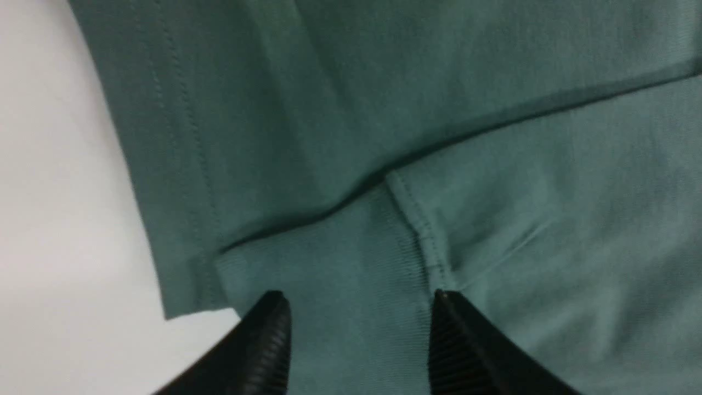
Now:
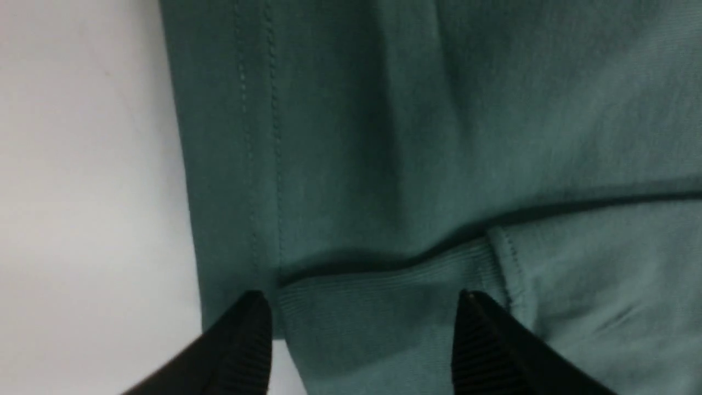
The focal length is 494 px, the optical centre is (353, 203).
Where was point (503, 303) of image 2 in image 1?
[411, 236]
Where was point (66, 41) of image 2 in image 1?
[20, 78]
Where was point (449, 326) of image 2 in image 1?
[375, 268]
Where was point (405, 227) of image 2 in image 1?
[315, 184]
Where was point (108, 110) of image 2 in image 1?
[62, 129]
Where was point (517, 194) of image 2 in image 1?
[403, 137]
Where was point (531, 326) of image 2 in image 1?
[443, 254]
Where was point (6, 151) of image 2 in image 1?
out of view
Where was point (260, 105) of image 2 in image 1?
[172, 99]
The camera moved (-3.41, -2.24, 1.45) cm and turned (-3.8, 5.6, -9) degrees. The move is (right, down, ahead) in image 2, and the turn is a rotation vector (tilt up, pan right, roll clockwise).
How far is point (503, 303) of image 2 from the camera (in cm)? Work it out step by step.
In image 1: (411, 236)
Lens distortion: small
Corrected for the turn = (411, 236) rotated by (3.8, -5.6, 9) degrees = (359, 208)
Shift in x = 359 − 503 = -144 px
Pixels from centre = 359 − 353 = 6 px
Depth = (focal length × move right − pixels from centre × move ahead) / shift = (494 × (-3.41) − 6 × 1.45) / (-144) = (-1684.54 − 8.7) / (-144) = -1693.24 / (-144) = 11.8 cm
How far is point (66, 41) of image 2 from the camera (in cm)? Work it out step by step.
In image 1: (20, 78)
Lens distortion: small
Corrected for the turn = (20, 78) rotated by (3.8, -5.6, 9) degrees = (-35, -28)
Shift in x = -35 − 66 = -101 px
Pixels from centre = -35 − 353 = -388 px
Depth = (focal length × move right − pixels from centre × move ahead) / shift = (494 × (-3.41) − (-388) × 1.45) / (-101) = (-1684.54 − (-562.6)) / (-101) = -1121.94 / (-101) = 11.1 cm
